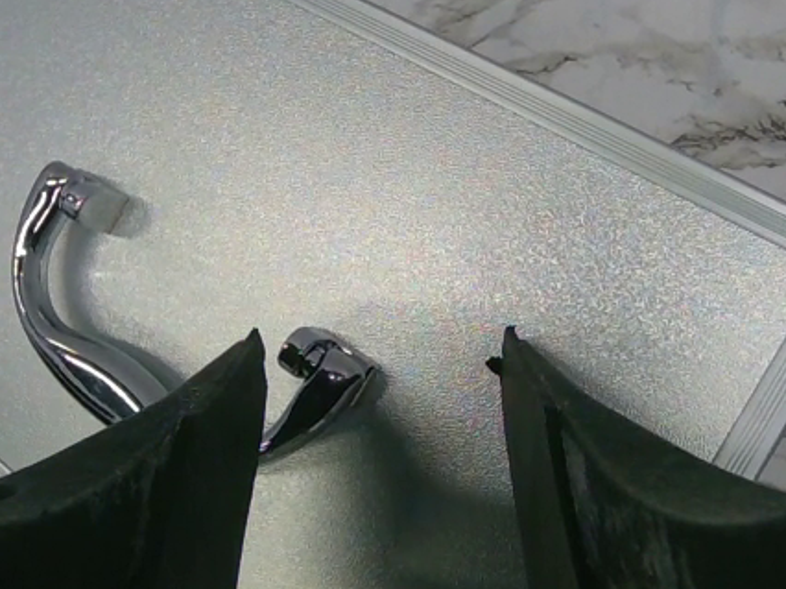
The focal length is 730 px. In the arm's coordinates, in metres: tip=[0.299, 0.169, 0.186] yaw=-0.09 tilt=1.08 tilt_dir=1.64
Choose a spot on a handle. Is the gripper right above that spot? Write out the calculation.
Handle: pixel (100, 375)
Spot straight below the gripper: (395, 362)
Gap right in the image ≈ -0.067 m
Gap up in the image ≈ -0.002 m
Image right, in the arm's axes = (cos(yaw), sin(yaw)) = (cos(-0.09), sin(-0.09)) = (0.996, -0.090)
Image up, in the arm's axes = (-sin(yaw), cos(yaw)) = (0.090, 0.996)
Move = gap right × image right + gap up × image up = -0.067 × (0.996, -0.090) + (-0.002) × (0.090, 0.996) = (-0.067, 0.004) m
Target = tip + move = (0.299, 0.169) + (-0.067, 0.004) = (0.232, 0.173) m
Distance to move = √((-0.067)² + 0.004²) = 0.067 m
Lined up (within 0.02 m)? 0.067 ≥ 0.02, so no
